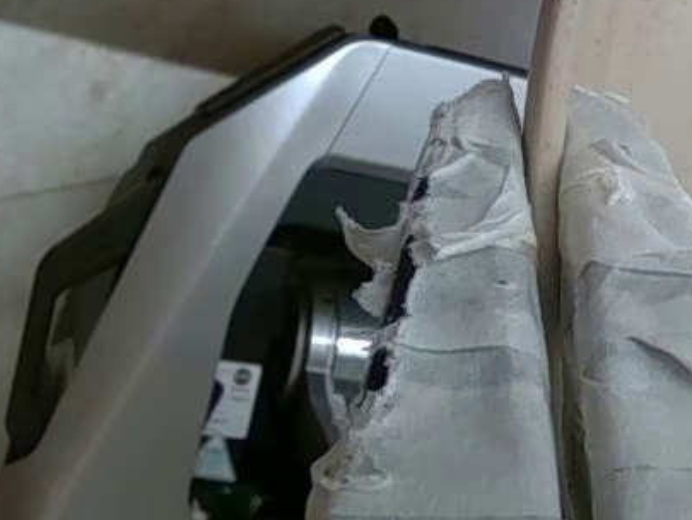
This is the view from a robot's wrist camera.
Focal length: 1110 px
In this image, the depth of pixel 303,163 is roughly 80.4 cm.
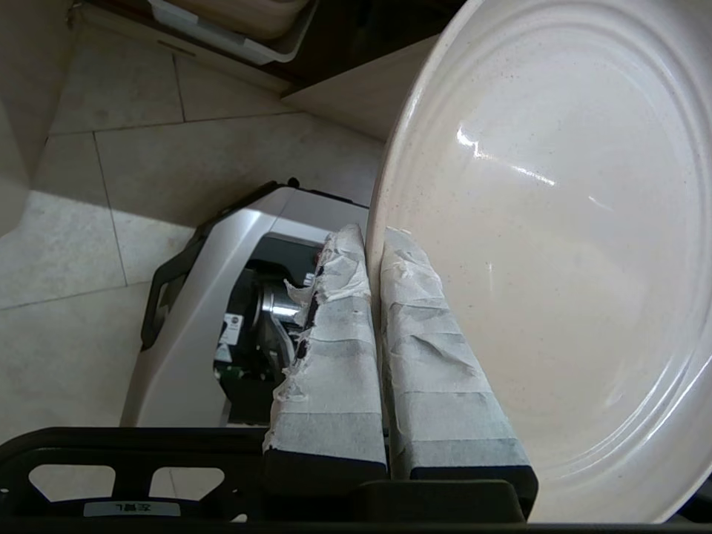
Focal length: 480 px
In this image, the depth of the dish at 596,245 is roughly 18.1 cm.
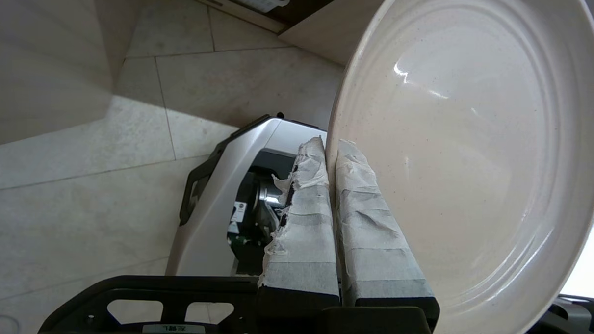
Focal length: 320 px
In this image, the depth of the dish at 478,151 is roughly 17.5 cm.
